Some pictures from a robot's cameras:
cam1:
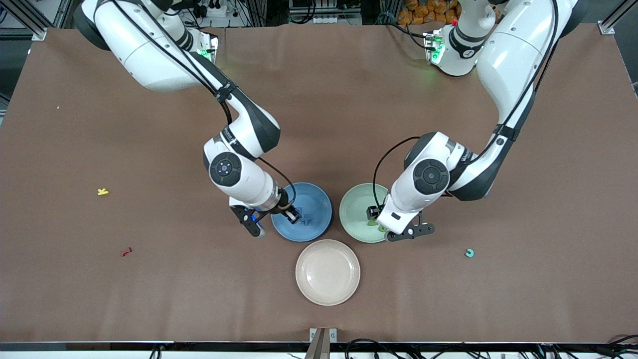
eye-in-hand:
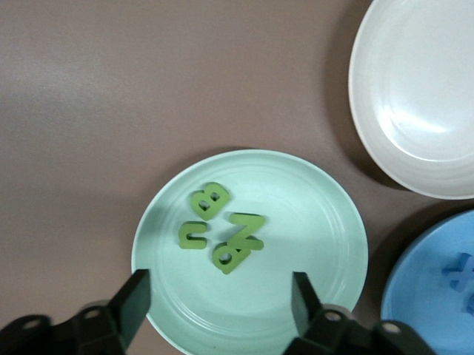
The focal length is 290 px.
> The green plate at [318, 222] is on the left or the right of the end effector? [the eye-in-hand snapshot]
right
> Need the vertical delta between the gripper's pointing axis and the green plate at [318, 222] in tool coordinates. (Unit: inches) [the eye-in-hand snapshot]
up 0.6
